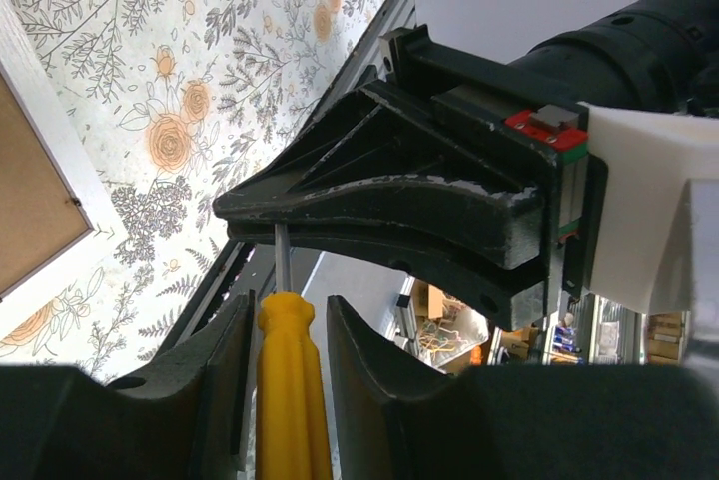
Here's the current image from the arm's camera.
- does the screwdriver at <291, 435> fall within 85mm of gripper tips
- yes
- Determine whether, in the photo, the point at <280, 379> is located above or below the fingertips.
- below
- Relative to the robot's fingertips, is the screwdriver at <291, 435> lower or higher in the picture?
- lower
